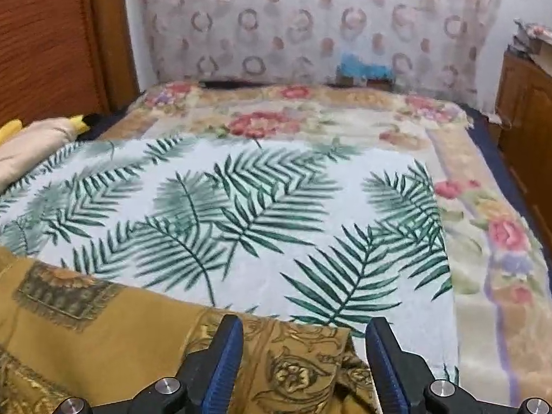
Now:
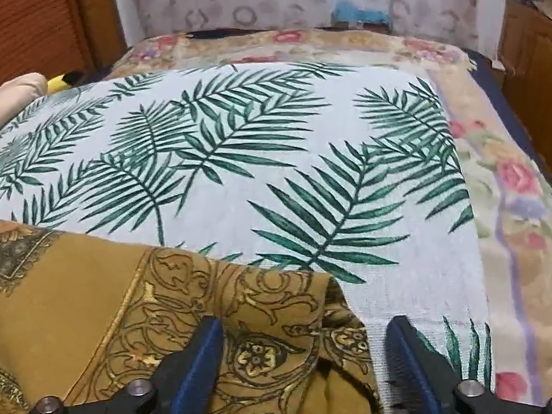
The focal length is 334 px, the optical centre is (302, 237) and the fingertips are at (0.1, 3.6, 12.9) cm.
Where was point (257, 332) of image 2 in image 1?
[295, 355]
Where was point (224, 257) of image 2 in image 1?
[265, 316]
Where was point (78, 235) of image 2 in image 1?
[138, 289]
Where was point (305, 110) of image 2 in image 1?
[322, 193]
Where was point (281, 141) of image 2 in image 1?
[303, 222]
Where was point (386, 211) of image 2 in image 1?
[385, 284]
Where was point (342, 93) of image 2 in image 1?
[352, 177]
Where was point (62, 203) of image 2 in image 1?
[115, 258]
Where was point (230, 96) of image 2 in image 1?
[257, 174]
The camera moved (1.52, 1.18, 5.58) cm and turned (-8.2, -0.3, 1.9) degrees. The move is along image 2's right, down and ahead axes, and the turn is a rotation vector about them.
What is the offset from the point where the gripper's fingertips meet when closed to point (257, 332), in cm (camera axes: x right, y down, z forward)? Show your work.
In image 1: (295, 355)
Lens distortion: small
Corrected for the turn = (295, 355) rotated by (8.2, 0.3, -1.9) degrees = (300, 304)
Shift in x = 300 − 257 = 43 px
Pixels from centre = 300 − 302 = -2 px
Depth = (focal length × move right − pixels from centre × move ahead) / shift = (334 × 1.52 − (-2) × 5.58) / 43 = (507.68 − (-11.16)) / 43 = 518.84 / 43 = 12.1 cm
Right of the camera ≈ -1.7 cm
Down from the camera ≈ 3.6 cm
From the fingertips = (right, down, depth) − fingertips = (-1.7, 3.6, 12.1) − (0.1, 3.6, 12.9) = (-1.8, 0.0, -0.8) cm
Would the fingertips close on that exact spot? yes
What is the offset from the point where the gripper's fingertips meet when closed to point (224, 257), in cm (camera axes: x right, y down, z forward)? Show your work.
In image 1: (265, 316)
Lens distortion: small
Corrected for the turn = (265, 316) rotated by (8.2, 0.3, -1.9) degrees = (269, 268)
Shift in x = 269 − 224 = 45 px
Pixels from centre = 269 − 302 = -33 px
Depth = (focal length × move right − pixels from centre × move ahead) / shift = (334 × 1.52 − (-33) × 5.58) / 45 = (507.68 − (-184.14)) / 45 = 691.82 / 45 = 15.4 cm
Right of the camera = (x − centre x) × depth / focal length = (224 − 302) × 15.4 / 334 = -3.6 cm
Down from the camera = (y − centre y) × depth / focal length = (257 − 237) × 15.4 / 334 = 0.9 cm
From the fingertips = (right, down, depth) − fingertips = (-3.6, 0.9, 15.4) − (0.1, 3.6, 12.9) = (-3.7, -2.7, 2.5) cm
Would the fingertips close on that exact spot? no
